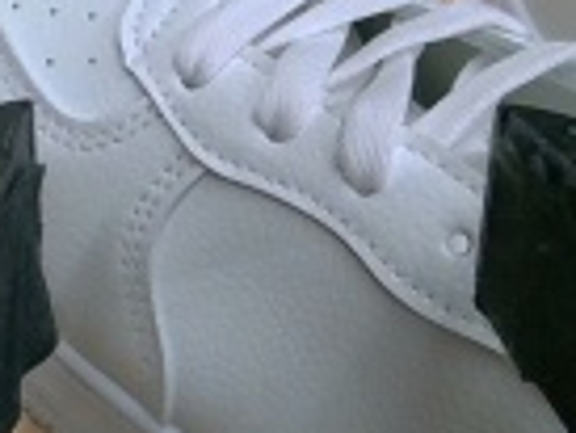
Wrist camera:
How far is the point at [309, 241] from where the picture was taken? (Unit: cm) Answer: Approximately 14.3 centimetres.
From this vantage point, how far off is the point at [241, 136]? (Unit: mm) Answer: Approximately 144 millimetres.
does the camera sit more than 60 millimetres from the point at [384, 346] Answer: Yes.
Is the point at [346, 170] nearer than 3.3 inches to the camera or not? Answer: No.
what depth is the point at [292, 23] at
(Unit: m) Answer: Approximately 0.154 metres.
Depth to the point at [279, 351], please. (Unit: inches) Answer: Approximately 5.8 inches.
